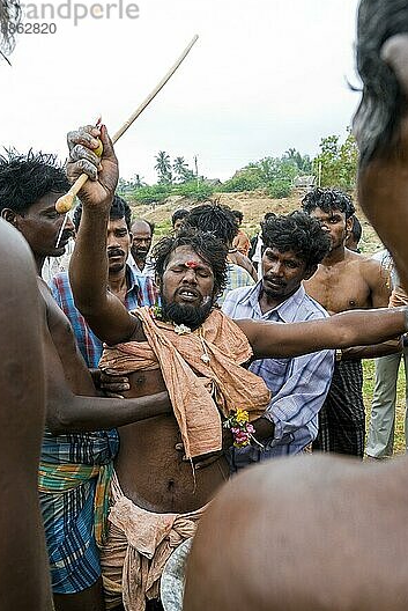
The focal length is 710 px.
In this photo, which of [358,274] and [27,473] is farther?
[358,274]

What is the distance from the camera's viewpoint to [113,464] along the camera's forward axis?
292 centimetres

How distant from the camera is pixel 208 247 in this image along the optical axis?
3315 mm

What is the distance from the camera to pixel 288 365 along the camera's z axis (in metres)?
3.41

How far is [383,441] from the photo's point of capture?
5.73 metres

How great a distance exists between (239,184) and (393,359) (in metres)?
35.6

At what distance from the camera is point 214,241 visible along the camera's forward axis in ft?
11.2

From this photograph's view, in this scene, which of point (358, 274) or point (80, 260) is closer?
point (80, 260)

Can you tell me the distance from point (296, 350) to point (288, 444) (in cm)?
54

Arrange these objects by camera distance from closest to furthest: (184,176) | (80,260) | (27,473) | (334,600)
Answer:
(334,600) → (27,473) → (80,260) → (184,176)

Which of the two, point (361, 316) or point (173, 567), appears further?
point (361, 316)

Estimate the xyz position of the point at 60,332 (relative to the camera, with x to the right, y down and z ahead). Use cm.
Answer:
(-54, 10, 266)

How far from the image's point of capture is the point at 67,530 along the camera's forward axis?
2.70 meters

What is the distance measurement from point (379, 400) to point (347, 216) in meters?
1.51

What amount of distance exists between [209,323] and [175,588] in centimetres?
131

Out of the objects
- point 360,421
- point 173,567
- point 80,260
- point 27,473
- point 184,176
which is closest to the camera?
point 27,473

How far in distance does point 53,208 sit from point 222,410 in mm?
1314

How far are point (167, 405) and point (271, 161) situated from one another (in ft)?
146

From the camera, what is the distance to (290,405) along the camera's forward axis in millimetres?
3248

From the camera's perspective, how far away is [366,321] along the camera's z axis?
3.07 m

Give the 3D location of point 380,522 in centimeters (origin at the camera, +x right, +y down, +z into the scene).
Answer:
(15, 18, 60)

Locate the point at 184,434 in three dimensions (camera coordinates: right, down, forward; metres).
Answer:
(-0.08, 0.50, 2.76)

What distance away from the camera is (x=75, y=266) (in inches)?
107
